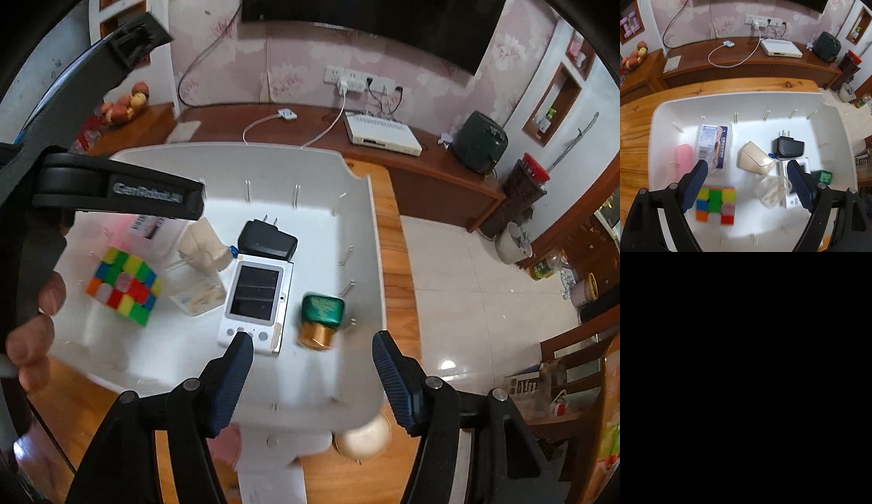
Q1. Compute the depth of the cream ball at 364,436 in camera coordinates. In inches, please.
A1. 6.7

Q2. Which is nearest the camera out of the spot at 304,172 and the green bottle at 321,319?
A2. green bottle at 321,319

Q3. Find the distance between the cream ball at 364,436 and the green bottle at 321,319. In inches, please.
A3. 4.4

